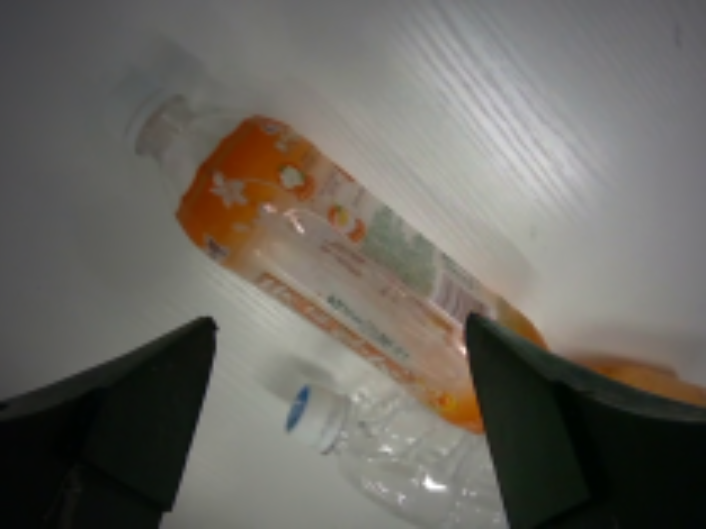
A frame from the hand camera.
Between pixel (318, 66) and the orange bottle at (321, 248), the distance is 9 cm.
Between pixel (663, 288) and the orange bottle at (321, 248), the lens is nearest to the orange bottle at (321, 248).
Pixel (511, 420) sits 11 cm from the camera.
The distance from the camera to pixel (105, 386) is 9 cm.
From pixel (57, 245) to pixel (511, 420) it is 23 cm.
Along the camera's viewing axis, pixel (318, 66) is 20 cm out.
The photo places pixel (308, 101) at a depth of 20 cm.
